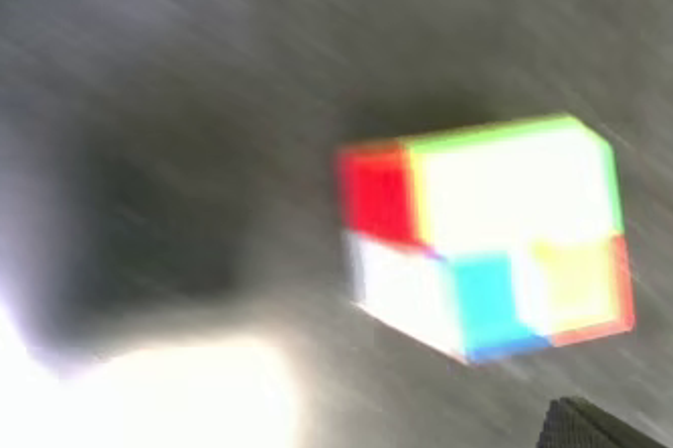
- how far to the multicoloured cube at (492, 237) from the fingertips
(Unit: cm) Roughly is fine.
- 9 centimetres
